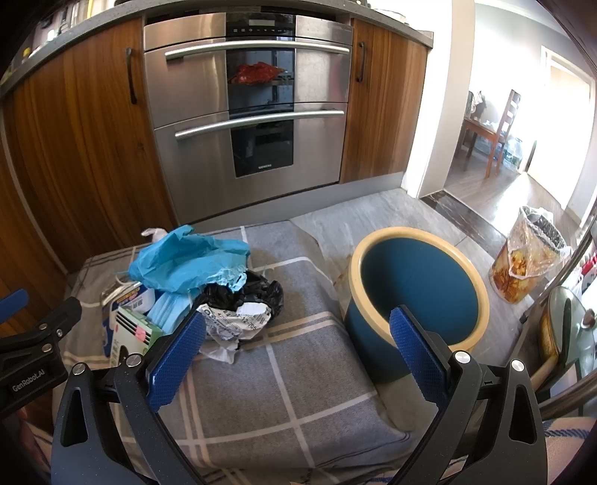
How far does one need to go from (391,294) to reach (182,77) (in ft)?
2.318

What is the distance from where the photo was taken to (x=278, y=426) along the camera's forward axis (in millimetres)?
202

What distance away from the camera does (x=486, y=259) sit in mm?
720

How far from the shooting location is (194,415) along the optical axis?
0.202 meters

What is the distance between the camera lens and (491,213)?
0.990m

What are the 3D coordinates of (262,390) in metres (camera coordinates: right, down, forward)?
(-0.044, 0.173, 0.236)

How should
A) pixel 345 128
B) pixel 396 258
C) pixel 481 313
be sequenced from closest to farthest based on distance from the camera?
pixel 481 313, pixel 396 258, pixel 345 128

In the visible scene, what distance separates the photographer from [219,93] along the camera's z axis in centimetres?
45.3

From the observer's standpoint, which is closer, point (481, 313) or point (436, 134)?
point (481, 313)

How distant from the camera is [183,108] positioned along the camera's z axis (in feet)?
1.414

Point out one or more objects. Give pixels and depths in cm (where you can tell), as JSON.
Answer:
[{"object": "dining chair", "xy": [500, 130]}, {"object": "black bag", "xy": [246, 294], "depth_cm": 27.0}, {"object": "steel oven", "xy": [254, 115], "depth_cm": 53.9}, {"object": "blue bin", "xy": [418, 287], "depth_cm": 45.5}]

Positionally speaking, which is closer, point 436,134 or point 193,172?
point 193,172

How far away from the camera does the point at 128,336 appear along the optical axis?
0.678ft

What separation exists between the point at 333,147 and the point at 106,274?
0.755 m

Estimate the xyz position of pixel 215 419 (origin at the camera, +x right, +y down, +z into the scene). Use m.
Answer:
(-0.100, 0.205, 0.202)

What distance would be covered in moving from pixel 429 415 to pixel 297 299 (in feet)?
1.426

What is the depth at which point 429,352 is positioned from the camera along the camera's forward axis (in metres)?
0.070

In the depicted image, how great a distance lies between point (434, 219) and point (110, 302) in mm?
1135
